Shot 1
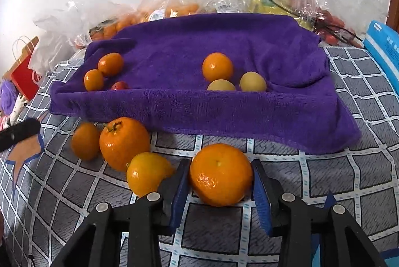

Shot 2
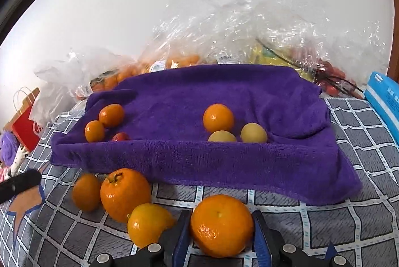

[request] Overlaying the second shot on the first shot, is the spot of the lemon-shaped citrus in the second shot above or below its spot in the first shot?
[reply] below
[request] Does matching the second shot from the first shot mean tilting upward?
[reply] yes
